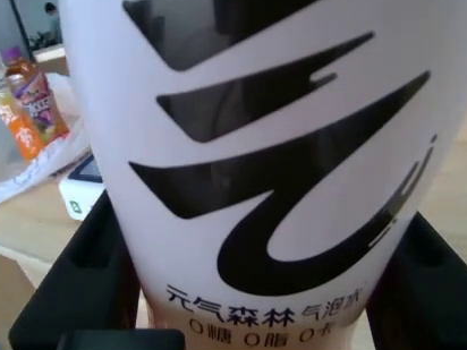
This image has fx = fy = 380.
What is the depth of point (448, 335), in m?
0.065
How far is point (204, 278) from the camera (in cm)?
7.1
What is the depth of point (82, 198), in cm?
42.9
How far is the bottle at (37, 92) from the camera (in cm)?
59.7
